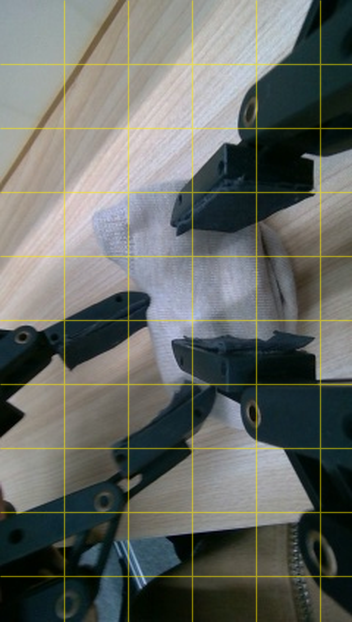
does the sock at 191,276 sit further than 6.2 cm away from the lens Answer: Yes.
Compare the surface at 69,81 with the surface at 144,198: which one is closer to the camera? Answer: The surface at 144,198.
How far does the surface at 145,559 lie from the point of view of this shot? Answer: 110.2 cm.
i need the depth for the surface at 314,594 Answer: 13.5 cm.
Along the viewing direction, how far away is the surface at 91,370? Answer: 18.8 cm.
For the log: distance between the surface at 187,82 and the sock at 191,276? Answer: 9.3 cm.
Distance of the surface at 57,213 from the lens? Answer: 18.7 cm.
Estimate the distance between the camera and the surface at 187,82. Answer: 13.1 cm.
